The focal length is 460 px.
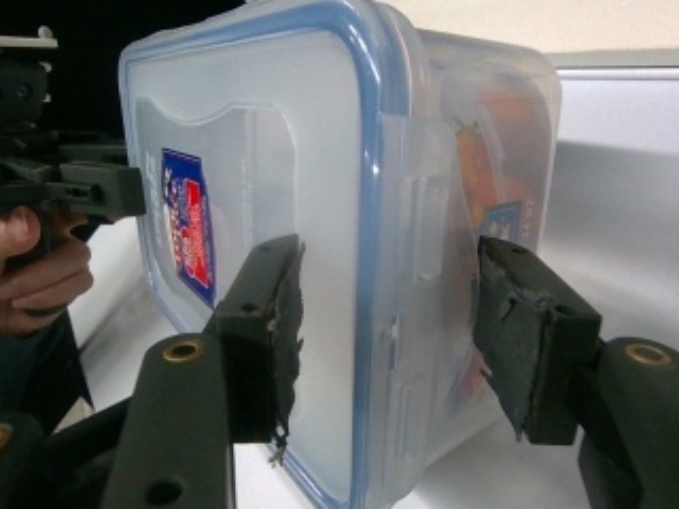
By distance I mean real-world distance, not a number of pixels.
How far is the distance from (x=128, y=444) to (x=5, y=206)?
0.685 ft

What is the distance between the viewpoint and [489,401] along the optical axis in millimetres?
143

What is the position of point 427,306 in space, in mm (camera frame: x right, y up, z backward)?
(18, -10, -93)

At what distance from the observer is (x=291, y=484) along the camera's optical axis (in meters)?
0.191

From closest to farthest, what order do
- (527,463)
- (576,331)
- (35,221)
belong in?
(576,331)
(527,463)
(35,221)

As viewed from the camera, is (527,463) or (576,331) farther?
(527,463)

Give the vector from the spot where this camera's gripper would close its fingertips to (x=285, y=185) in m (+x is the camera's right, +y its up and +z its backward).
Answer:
(-0.022, 0.025, -0.001)

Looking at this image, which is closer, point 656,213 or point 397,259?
point 397,259

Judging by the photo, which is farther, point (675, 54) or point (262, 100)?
point (675, 54)

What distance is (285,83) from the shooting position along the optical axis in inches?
3.95

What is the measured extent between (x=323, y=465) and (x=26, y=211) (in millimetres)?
198

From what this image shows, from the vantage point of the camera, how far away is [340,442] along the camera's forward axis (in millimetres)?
100

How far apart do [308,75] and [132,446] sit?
0.073 metres

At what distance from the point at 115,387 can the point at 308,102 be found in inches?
11.76

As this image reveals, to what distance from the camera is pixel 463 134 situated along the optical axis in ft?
0.327

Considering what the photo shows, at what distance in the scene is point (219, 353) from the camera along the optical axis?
68 millimetres

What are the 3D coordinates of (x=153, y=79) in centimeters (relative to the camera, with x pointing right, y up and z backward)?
(-7.7, 7.2, -18.9)

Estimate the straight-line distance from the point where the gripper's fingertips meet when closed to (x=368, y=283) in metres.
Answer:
0.027

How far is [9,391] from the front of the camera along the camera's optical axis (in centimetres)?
29.1

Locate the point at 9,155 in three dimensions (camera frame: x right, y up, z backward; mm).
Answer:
(-168, 50, -233)

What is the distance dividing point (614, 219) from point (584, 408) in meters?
0.112

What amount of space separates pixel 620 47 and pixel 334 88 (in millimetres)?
152

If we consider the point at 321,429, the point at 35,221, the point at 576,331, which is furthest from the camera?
the point at 35,221

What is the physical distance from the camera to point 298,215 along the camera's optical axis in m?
0.109

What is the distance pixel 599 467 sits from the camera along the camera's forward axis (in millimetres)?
67

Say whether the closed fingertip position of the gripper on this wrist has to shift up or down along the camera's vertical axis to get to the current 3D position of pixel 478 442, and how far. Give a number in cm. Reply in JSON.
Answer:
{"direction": "down", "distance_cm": 5.4}

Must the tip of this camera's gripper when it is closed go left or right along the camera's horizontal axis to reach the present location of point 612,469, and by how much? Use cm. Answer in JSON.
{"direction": "right", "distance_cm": 2.9}
